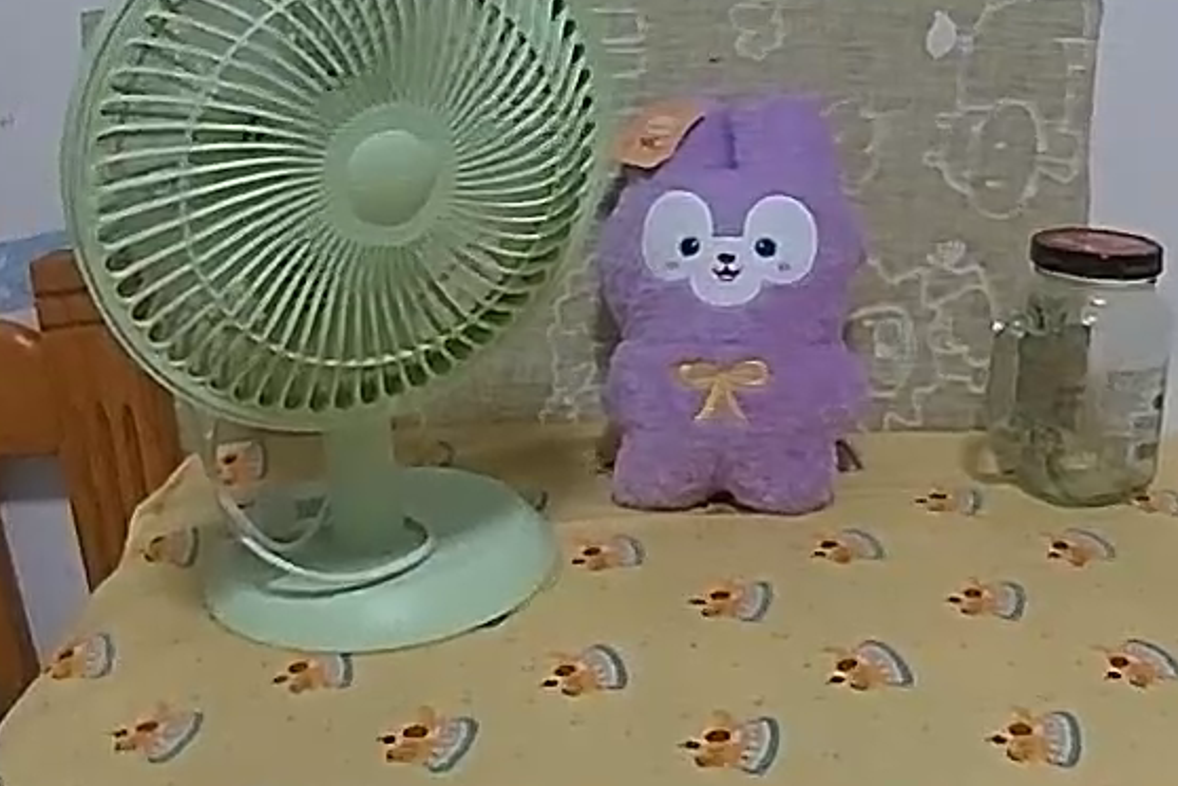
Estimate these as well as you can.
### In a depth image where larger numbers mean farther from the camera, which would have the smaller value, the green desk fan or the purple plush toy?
the green desk fan

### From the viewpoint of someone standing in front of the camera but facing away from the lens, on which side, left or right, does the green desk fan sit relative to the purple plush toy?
left

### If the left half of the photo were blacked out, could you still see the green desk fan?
no

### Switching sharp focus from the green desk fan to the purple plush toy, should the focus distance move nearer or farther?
farther

